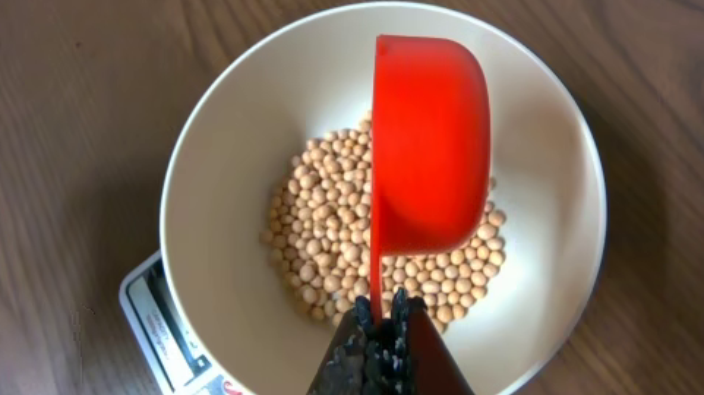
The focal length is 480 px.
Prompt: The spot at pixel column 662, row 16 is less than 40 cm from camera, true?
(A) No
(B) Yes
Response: B

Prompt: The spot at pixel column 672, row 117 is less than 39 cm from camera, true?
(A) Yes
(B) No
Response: A

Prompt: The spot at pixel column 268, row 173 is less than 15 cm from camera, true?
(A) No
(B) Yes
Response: A

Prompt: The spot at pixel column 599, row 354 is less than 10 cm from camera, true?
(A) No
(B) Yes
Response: A

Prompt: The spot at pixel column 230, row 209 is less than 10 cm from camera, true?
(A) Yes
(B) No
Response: B

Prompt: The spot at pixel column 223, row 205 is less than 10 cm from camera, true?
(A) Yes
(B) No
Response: B

